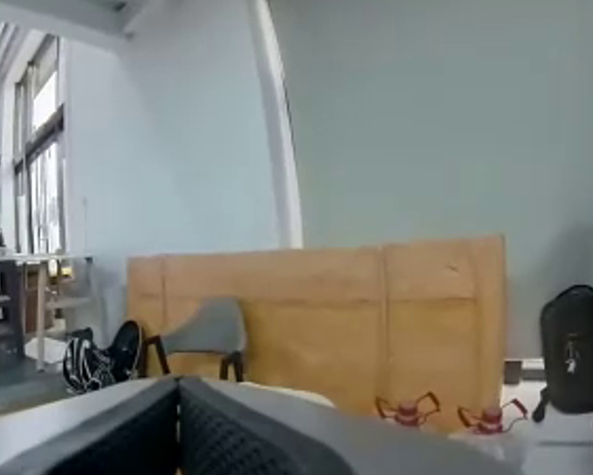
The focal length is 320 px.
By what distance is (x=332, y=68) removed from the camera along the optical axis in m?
1.505

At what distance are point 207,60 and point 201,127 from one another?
406 mm

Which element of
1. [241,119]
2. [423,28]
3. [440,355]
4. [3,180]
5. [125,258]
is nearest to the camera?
[440,355]

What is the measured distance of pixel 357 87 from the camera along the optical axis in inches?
57.63

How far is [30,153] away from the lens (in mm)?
3994

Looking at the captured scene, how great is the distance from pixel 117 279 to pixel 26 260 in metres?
0.717

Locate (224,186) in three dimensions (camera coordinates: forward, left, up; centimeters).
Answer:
(163.5, 36.4, 26.6)

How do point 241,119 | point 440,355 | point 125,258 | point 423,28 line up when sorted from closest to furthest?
point 440,355 < point 423,28 < point 241,119 < point 125,258

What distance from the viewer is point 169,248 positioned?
186.0 cm

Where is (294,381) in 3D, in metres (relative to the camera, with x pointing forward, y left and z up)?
(1.392, -0.016, -0.629)

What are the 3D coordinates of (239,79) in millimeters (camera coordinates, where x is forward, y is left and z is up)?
(1554, 256, 827)

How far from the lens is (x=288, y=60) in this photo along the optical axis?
160.2 centimetres

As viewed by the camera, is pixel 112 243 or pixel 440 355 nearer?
pixel 440 355

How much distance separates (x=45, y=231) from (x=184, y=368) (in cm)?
387.0

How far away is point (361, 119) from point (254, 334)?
3.621ft

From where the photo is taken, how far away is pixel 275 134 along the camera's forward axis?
154.0cm

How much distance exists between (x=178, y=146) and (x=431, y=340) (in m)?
1.621

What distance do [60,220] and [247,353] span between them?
3.601 metres

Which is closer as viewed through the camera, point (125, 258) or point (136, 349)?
point (136, 349)

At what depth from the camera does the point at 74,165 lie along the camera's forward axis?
2.524 meters

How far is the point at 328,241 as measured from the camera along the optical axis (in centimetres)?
158.5

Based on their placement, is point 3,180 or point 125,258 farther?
point 3,180

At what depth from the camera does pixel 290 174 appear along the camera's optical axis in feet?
5.277
